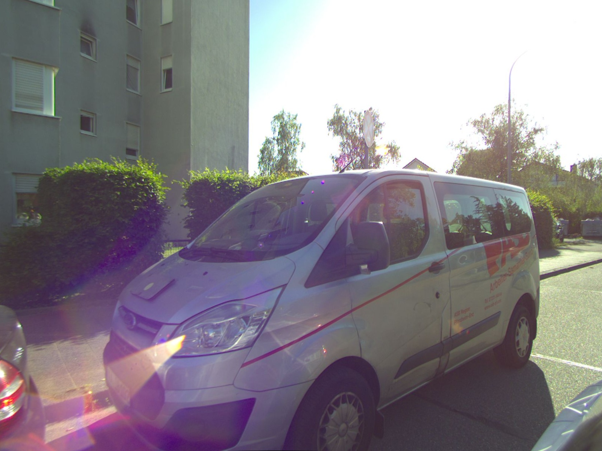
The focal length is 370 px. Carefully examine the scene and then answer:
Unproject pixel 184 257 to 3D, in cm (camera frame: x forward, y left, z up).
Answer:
(283, 90, -24)

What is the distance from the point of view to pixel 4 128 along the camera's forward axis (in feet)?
28.1

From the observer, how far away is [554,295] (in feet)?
26.1

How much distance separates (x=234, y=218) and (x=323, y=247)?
1.07 meters

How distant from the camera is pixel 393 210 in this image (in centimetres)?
272

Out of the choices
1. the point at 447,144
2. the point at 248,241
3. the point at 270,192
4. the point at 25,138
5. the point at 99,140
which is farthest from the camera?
the point at 447,144

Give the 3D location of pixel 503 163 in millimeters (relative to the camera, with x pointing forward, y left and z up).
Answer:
(39072, -20385, 6064)

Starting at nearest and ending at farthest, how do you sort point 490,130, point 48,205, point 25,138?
1. point 48,205
2. point 25,138
3. point 490,130

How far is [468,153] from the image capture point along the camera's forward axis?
1524 inches

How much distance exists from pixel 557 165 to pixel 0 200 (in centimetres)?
4169

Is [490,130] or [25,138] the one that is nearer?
[25,138]

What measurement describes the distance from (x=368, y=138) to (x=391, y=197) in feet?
10.9

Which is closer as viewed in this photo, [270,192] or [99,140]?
[270,192]

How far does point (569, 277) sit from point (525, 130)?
33838mm

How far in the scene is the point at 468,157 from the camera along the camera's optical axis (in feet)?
127

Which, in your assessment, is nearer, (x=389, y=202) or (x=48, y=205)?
(x=389, y=202)

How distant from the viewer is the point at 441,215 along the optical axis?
3115 mm

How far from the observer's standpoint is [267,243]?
2550 mm

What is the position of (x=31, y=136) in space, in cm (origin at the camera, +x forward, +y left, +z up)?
(894, 676, 216)

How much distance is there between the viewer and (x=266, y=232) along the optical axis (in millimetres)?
2852

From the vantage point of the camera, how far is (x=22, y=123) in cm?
880

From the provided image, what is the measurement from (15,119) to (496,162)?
39445mm

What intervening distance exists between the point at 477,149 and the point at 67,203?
38928mm
